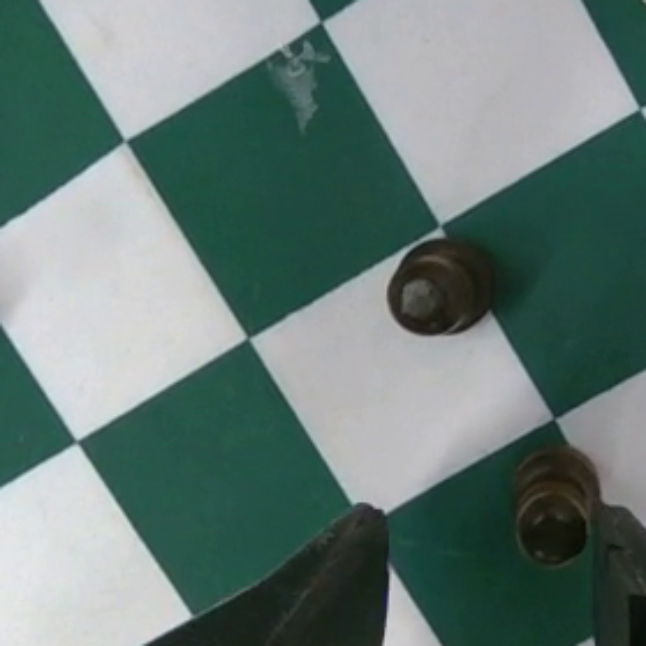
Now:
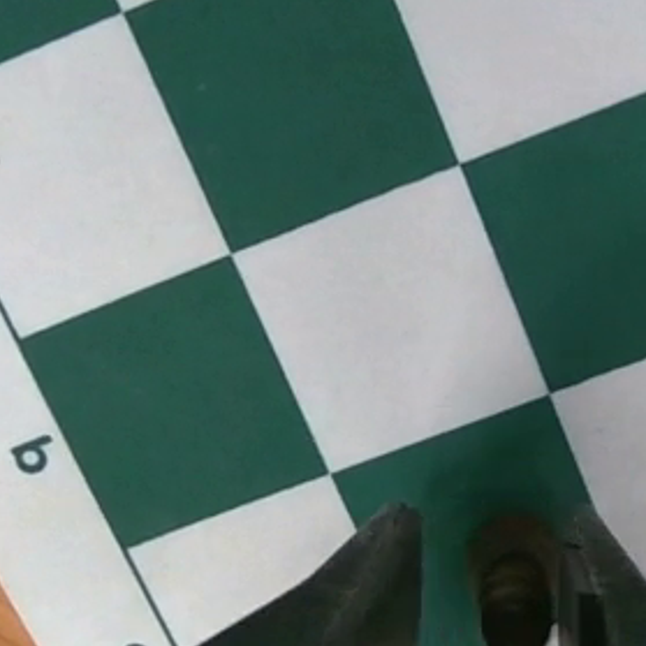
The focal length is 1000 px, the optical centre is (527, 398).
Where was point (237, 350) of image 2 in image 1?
out of view
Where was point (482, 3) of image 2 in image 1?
[18, 598]
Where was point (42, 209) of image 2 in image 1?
out of view
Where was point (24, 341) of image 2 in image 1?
out of view
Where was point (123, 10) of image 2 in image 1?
out of view
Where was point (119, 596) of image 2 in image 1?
out of view
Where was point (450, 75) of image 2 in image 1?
out of view
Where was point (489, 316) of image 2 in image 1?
out of view
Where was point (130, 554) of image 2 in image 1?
out of view
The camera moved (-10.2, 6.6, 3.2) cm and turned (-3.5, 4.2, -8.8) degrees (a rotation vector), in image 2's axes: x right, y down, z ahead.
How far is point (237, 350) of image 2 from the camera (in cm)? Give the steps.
Match in image 1: out of view, so can't triangulate
Depth by eye ≈ 15.4 cm
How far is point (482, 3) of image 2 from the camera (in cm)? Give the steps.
Match in image 1: (18, 598)
Lens distortion: small
Without the rotation = (18, 598) rotated by (3.5, -4.2, 8.8) degrees = (-94, 454)
Disparity in x = -94 - 482 = -576 px
Pixels from centre = -94 - 527 = -621 px
Depth = (focal length * move right - pixels from centre * move ahead) / disparity = (1000 * (-10.2) - (-621) * 3.2) / (-576) = (-10200 - (-1987.2)) / (-576) = -8212.8 / (-576) = 14.3 cm
